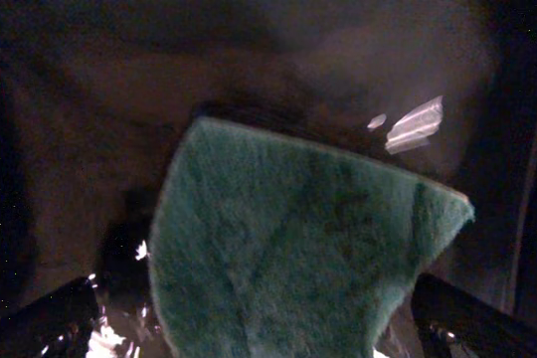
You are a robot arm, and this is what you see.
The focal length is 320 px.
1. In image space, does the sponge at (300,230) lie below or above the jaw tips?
above
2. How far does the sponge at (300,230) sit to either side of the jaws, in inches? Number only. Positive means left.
-0.5
